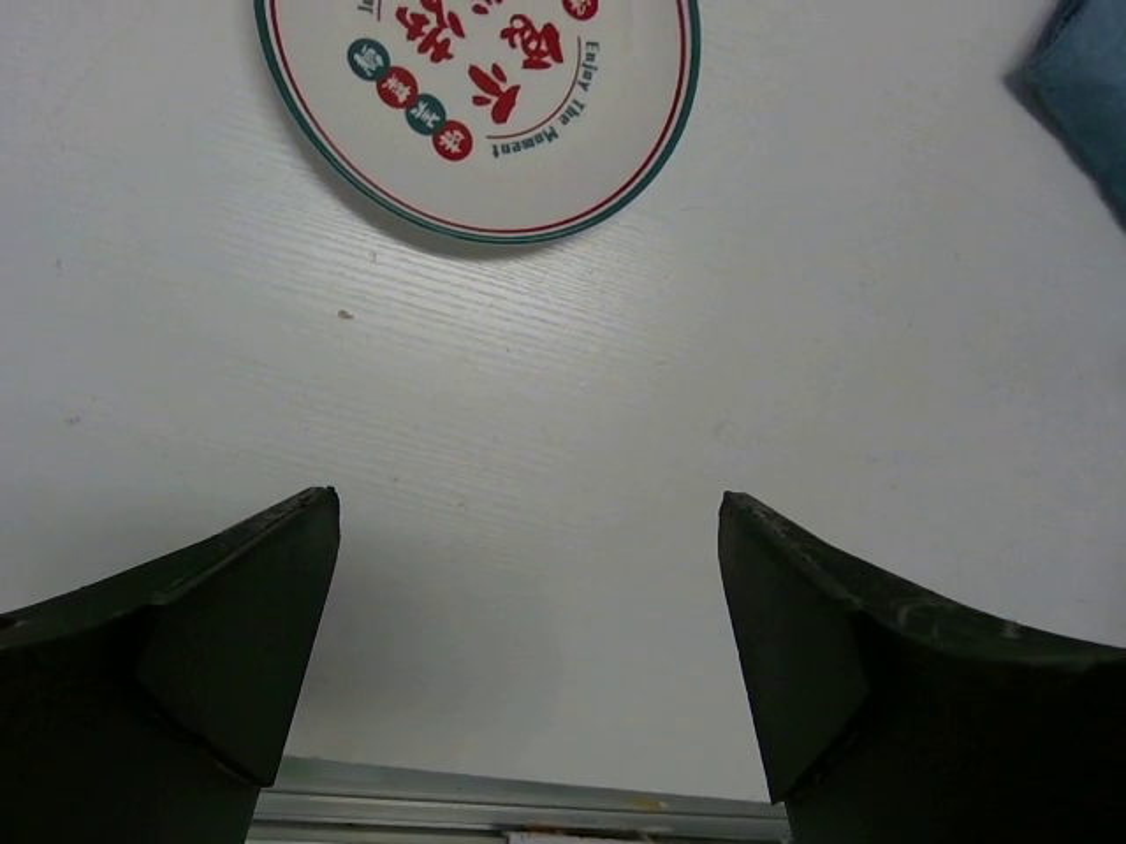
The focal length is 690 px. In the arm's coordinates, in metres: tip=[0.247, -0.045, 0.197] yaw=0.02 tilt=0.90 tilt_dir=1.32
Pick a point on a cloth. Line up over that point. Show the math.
Cloth: at (1077, 65)
Where the gripper would land: (416, 451)
Gap right in the picture: about 0.364 m
Gap up in the picture: about 0.215 m
Picture right, in the arm's axes = (cos(yaw), sin(yaw)) = (cos(0.02), sin(0.02)) = (1.000, 0.020)
Picture up, in the arm's axes = (-sin(yaw), cos(yaw)) = (-0.020, 1.000)
Move = gap right * picture right + gap up * picture up = 0.364 * (1.000, 0.020) + 0.215 * (-0.020, 1.000) = (0.360, 0.222) m
New position = tip + move = (0.247, -0.045) + (0.360, 0.222) = (0.607, 0.177) m
Length of the move = sqrt(0.360^2 + 0.222^2) = 0.423 m
Lined up before the move (within 0.02 m)? 0.423 >= 0.02, so no
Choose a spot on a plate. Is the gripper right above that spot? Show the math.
Plate: at (498, 122)
Where the gripper would land: (416, 451)
Gap right in the picture: about 0.037 m
Gap up in the picture: about 0.156 m
Picture right, in the arm's axes = (cos(yaw), sin(yaw)) = (cos(0.02), sin(0.02)) = (1.000, 0.020)
Picture up, in the arm's axes = (-sin(yaw), cos(yaw)) = (-0.020, 1.000)
Move = gap right * picture right + gap up * picture up = 0.037 * (1.000, 0.020) + 0.156 * (-0.020, 1.000) = (0.034, 0.157) m
New position = tip + move = (0.247, -0.045) + (0.034, 0.157) = (0.281, 0.112) m
Length of the move = sqrt(0.034^2 + 0.157^2) = 0.161 m
Lined up (within 0.02 m)? 0.161 >= 0.02, so no
